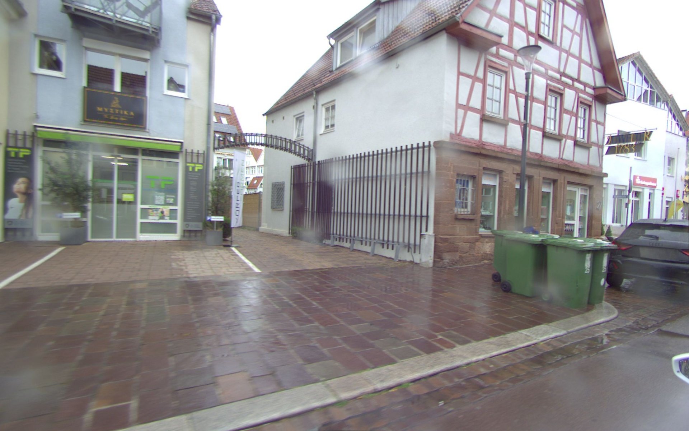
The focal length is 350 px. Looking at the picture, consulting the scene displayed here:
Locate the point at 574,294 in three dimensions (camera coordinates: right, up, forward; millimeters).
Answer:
(3733, -1203, 5798)

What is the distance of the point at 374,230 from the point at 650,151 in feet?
86.0

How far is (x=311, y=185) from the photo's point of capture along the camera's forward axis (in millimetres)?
13599

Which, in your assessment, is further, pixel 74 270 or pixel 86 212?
pixel 86 212

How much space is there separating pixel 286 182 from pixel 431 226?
8292 mm

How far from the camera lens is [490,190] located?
1056 cm

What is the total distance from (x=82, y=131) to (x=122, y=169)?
26.6 feet

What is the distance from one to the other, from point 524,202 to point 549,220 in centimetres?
148

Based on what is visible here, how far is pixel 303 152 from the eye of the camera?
14320 millimetres

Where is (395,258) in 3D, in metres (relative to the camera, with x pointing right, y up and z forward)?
(1.32, -1.06, 9.59)

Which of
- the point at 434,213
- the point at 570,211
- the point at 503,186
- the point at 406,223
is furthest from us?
the point at 570,211

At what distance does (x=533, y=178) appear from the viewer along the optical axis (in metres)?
11.1

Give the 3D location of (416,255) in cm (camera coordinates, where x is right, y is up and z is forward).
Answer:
(184, -94, 935)

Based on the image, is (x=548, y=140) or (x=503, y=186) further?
(x=548, y=140)

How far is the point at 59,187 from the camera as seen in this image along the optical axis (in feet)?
31.8

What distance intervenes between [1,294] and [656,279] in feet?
51.3

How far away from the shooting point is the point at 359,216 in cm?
1139

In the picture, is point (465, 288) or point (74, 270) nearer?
point (74, 270)

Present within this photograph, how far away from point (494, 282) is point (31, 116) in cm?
1281

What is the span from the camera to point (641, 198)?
83.0 feet

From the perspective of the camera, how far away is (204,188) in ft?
39.1

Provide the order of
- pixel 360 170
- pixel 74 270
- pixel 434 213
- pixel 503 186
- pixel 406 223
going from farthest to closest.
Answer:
pixel 360 170
pixel 503 186
pixel 406 223
pixel 434 213
pixel 74 270

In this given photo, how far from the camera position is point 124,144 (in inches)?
436
